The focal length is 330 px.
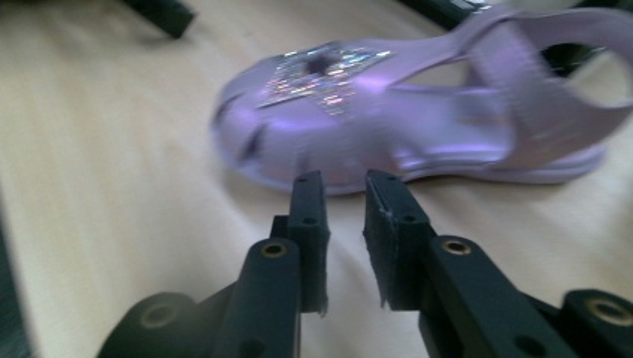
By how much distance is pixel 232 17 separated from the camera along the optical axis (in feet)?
0.741

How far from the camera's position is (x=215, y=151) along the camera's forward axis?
0.524 ft

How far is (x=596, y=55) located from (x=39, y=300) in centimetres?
30.7

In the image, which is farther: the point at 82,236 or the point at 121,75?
the point at 121,75

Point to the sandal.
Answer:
(418, 112)

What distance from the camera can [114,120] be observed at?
0.170 meters

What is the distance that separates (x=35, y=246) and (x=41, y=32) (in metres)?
0.160

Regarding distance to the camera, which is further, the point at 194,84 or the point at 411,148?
the point at 194,84

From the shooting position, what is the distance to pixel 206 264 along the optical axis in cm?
12.9

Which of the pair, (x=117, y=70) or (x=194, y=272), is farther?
(x=117, y=70)

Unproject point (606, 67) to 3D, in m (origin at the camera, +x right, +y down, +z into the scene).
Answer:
(0.181, -0.069, 0.201)

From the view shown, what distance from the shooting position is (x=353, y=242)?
135 millimetres

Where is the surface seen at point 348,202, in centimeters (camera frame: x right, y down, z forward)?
(1.4, 1.0, 13.9)

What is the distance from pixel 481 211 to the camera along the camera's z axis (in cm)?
14.4

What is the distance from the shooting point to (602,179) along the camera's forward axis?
15.5cm

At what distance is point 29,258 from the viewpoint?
0.418 ft

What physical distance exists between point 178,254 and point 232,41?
0.472 feet

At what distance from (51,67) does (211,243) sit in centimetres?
15.7
